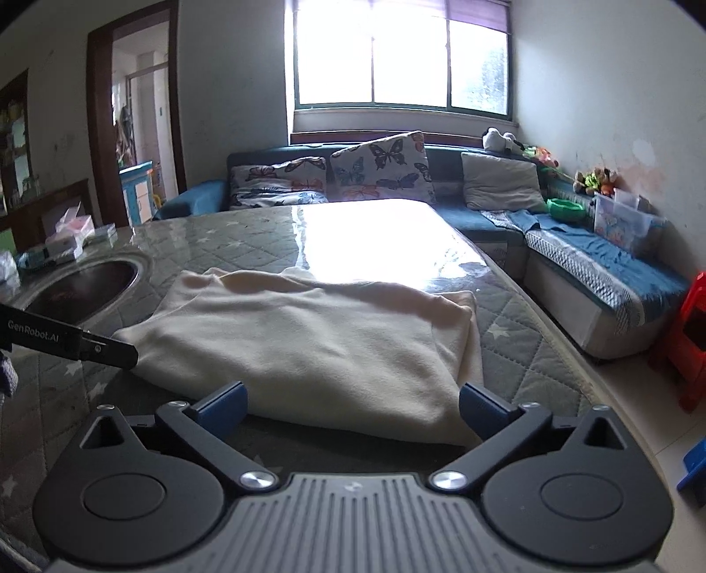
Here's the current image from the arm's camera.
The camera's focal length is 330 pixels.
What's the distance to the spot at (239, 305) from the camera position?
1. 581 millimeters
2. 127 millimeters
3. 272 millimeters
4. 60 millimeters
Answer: 3. 272 millimeters
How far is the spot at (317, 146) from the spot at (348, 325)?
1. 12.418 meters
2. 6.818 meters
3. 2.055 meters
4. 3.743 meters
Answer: 3. 2.055 meters
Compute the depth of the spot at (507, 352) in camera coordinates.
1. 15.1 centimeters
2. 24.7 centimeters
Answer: 2. 24.7 centimeters
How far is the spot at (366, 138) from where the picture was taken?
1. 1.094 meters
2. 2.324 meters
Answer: 2. 2.324 meters
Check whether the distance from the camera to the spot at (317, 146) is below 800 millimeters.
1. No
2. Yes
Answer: 1. No
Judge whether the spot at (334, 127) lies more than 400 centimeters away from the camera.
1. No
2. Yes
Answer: 1. No
